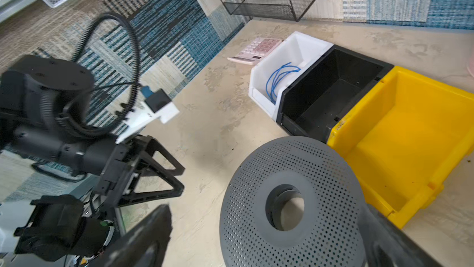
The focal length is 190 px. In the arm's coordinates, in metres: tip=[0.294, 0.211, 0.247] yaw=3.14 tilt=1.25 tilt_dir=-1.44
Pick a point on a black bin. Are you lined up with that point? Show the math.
Black bin: pixel (318, 99)
Where the gripper would land if lowered straight down: (324, 264)
Gap right in the picture: about 0.040 m (measured in the arm's xy plane; from this camera angle, the point appears left of the landing spot)
Gap up in the picture: about 0.271 m
Picture right, in the arm's axes = (cos(yaw), sin(yaw)) = (cos(3.14), sin(3.14)) = (-1.000, 0.002)
Picture up, in the arm's axes = (-sin(yaw), cos(yaw)) = (-0.002, -1.000)
Move = gap right * picture right + gap up * picture up = 0.040 * (-1.000, 0.002) + 0.271 * (-0.002, -1.000) = (-0.041, -0.271) m
Goal = tip + move = (0.294, 0.211) + (-0.041, -0.271) = (0.253, -0.060) m
Length of the move = sqrt((-0.041)^2 + (-0.271)^2) = 0.274 m
Lined up (within 0.02 m)? 0.274 >= 0.02, so no
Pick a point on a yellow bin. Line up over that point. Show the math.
Yellow bin: pixel (406, 134)
Where the gripper would land if lowered straight down: (324, 264)
Gap right in the picture: about 0.155 m
Gap up in the picture: about 0.152 m
Picture right, in the arm's axes = (cos(yaw), sin(yaw)) = (cos(3.14), sin(3.14)) = (-1.000, 0.002)
Picture up, in the arm's axes = (-sin(yaw), cos(yaw)) = (-0.002, -1.000)
Move = gap right * picture right + gap up * picture up = 0.155 * (-1.000, 0.002) + 0.152 * (-0.002, -1.000) = (-0.155, -0.152) m
Goal = tip + move = (0.294, 0.211) + (-0.155, -0.152) = (0.139, 0.059) m
Length of the move = sqrt((-0.155)^2 + (-0.152)^2) = 0.217 m
Lined up before the move (within 0.02 m)? 0.217 >= 0.02, so no
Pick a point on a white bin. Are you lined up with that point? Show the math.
White bin: pixel (301, 49)
Where the gripper would land if lowered straight down: (324, 264)
Gap right in the picture: about 0.031 m (measured in the arm's xy plane; from this camera angle, the point appears left of the landing spot)
Gap up in the picture: about 0.386 m
Picture right, in the arm's axes = (cos(yaw), sin(yaw)) = (cos(3.14), sin(3.14)) = (-1.000, 0.002)
Picture up, in the arm's axes = (-sin(yaw), cos(yaw)) = (-0.002, -1.000)
Move = gap right * picture right + gap up * picture up = 0.031 * (-1.000, 0.002) + 0.386 * (-0.002, -1.000) = (-0.032, -0.386) m
Goal = tip + move = (0.294, 0.211) + (-0.032, -0.386) = (0.262, -0.175) m
Length of the move = sqrt((-0.032)^2 + (-0.386)^2) = 0.387 m
Lined up (within 0.02 m)? 0.387 >= 0.02, so no
